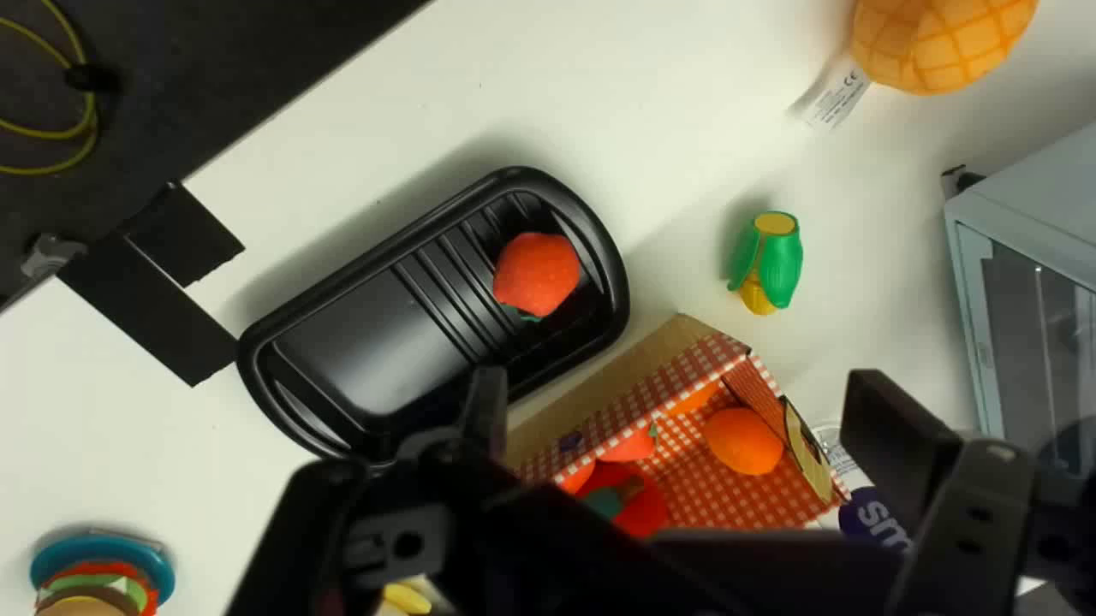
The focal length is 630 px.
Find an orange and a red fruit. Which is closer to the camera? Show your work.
Orange: at (743, 443), depth ~ 47.7 cm
Red fruit: at (538, 262), depth ~ 38.2 cm
Compare the depths: 38.2 < 47.7
Closer to the camera: red fruit
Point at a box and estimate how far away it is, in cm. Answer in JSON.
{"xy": [690, 373], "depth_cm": 39.2}
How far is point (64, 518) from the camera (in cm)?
46.9
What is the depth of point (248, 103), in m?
1.06
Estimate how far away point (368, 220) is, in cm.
39.6
